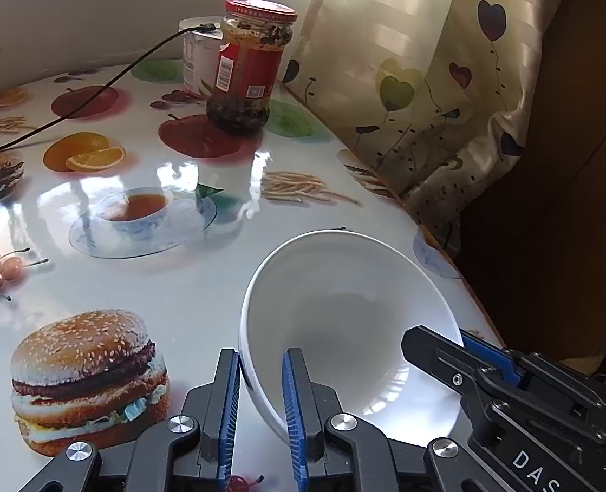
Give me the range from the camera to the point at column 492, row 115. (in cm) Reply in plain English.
Measured from the camera, the point at column 492, row 115 is 46.7 centimeters away.
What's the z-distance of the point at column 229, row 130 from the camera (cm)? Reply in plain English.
The z-distance from the camera to the point at column 229, row 130 is 31.8 centimeters.
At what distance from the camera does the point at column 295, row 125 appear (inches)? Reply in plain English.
The point at column 295, row 125 sits 14.5 inches from the camera.
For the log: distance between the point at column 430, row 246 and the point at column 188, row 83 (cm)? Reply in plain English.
The direct distance between the point at column 430, row 246 and the point at column 188, row 83 works out to 32.6 centimeters.
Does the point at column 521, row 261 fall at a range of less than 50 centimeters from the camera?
no
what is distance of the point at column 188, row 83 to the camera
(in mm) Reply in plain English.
The camera sees the point at column 188, row 83 at a depth of 351 millimeters.
